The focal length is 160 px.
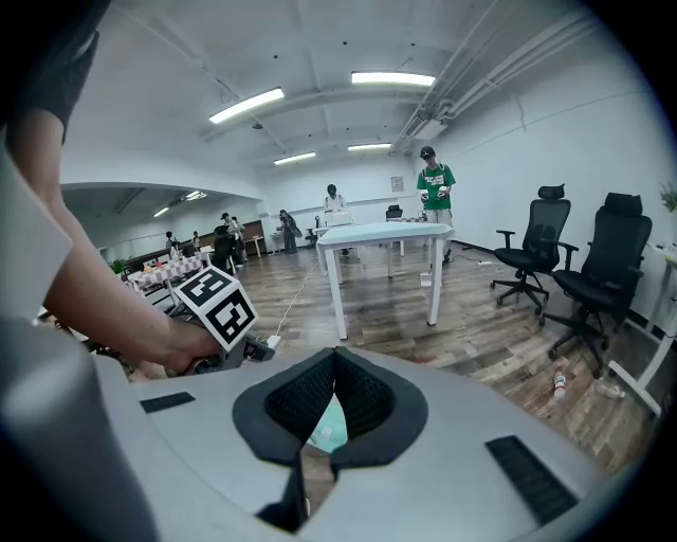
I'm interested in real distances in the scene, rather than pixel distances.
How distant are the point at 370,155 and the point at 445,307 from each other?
5.487 m

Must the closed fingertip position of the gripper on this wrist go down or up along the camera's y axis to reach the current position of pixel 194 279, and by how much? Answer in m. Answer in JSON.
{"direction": "up", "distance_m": 0.037}

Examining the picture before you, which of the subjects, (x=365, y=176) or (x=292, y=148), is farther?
(x=365, y=176)

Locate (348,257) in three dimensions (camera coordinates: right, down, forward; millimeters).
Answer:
(277, -229, 3566)

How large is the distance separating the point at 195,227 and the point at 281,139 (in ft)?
15.129

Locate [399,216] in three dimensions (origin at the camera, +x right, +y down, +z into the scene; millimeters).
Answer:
(1727, -1410, 4094)

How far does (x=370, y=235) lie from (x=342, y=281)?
4.413 ft

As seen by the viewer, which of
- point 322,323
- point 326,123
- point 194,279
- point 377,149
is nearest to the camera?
point 194,279

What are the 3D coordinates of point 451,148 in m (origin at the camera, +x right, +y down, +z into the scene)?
(2.773, -2.879, 2.818)

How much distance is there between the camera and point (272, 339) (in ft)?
3.868

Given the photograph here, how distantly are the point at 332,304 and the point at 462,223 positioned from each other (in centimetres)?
371.1

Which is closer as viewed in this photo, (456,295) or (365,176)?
(456,295)

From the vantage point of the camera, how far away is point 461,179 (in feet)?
9.283

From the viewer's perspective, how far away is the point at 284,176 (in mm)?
5003

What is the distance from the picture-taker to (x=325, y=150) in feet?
15.450

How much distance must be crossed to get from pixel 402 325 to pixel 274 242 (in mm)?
5554

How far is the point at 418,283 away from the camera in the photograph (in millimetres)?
1831

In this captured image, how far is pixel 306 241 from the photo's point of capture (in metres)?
5.884

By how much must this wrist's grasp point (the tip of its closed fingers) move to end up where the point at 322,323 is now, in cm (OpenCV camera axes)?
(-11.9, 44.0, 126.6)

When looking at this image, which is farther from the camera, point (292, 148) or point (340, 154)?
point (340, 154)

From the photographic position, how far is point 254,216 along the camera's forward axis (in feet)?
16.694

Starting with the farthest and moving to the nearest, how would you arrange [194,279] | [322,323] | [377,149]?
[377,149] > [322,323] > [194,279]

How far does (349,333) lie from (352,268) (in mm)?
1685

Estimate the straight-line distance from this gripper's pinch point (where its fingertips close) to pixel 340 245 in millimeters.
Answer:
832

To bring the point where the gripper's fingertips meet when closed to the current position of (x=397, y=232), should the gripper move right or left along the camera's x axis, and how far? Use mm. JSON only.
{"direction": "right", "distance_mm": 362}

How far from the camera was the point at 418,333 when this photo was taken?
3.439 ft

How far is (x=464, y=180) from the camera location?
273.7 centimetres
